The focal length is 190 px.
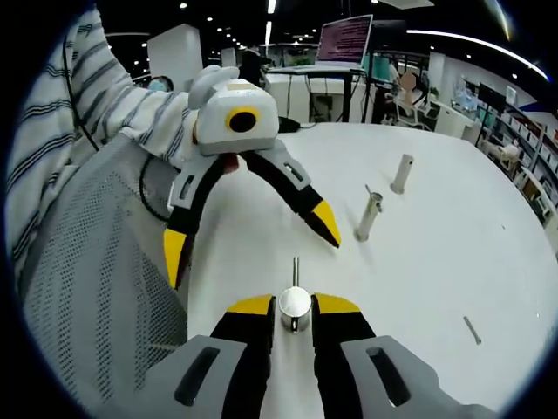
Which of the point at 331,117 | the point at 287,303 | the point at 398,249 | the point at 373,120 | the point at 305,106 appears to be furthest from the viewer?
the point at 331,117

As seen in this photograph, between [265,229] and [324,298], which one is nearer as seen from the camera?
[324,298]

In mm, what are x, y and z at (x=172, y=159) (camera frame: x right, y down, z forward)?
(-158, -74, 209)

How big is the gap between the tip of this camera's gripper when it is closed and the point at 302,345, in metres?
0.052

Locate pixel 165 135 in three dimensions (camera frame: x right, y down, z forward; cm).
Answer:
(-16.6, -10.6, 19.4)

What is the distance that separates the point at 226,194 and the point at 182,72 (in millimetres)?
4222

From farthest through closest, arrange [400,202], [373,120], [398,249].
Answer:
[373,120] → [400,202] → [398,249]

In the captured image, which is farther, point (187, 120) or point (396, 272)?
point (187, 120)

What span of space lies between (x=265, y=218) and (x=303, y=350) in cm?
16.1

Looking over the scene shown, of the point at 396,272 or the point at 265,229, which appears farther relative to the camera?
the point at 265,229

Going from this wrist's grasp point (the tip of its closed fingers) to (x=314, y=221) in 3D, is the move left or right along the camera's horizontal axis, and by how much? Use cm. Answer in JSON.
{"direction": "right", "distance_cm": 2.2}

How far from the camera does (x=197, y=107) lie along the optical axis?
0.433 ft

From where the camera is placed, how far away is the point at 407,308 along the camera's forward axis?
141mm

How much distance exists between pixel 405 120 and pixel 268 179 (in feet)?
7.811

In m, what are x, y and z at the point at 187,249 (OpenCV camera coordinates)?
(-0.083, 0.029, 0.134)

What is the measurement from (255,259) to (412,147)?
0.494 m

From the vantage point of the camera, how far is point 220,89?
0.386 ft

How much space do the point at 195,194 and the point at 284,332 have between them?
14.3 cm

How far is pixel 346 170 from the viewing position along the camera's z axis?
30.9 cm

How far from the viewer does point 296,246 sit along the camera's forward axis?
20.4cm

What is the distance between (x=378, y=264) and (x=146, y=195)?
0.294m

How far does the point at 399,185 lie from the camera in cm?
25.7

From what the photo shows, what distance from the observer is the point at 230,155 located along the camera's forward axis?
0.187 meters

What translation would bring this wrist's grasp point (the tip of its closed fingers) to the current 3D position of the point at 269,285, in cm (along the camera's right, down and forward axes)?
(-2.2, 0.9, 4.7)

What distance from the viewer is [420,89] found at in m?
1.318

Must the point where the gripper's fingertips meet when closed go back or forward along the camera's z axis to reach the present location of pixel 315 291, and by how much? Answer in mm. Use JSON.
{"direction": "forward", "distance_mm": 41}

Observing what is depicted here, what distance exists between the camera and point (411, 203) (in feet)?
0.810
